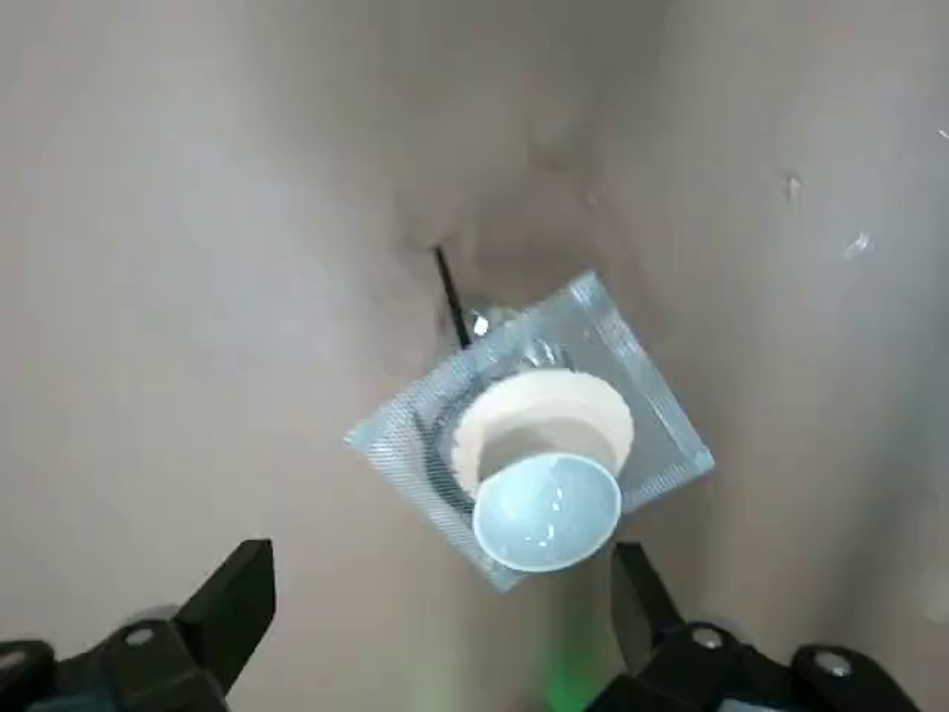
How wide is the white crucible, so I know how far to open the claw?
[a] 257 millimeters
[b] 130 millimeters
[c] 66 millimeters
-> c
